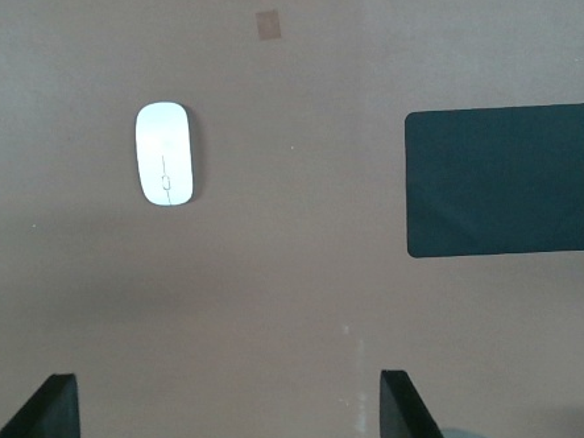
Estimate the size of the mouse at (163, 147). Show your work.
True span ≈ 11.0 cm
Opposite edges: (160, 101), (167, 204)
Span in pixels = √((167 - 160)² + (204 - 101)²) = 103 px
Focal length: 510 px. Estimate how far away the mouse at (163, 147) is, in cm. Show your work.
Distance from the camera = focal length · true span / span in pixels = 510 · 11.0 / 103 = 54.5 cm
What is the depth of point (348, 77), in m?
0.540
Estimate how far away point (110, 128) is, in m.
0.558
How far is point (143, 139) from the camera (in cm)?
54.5
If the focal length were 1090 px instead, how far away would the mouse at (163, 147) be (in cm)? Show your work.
Distance from the camera = focal length · true span / span in pixels = 1090 · 11.0 / 103 = 116.4 cm
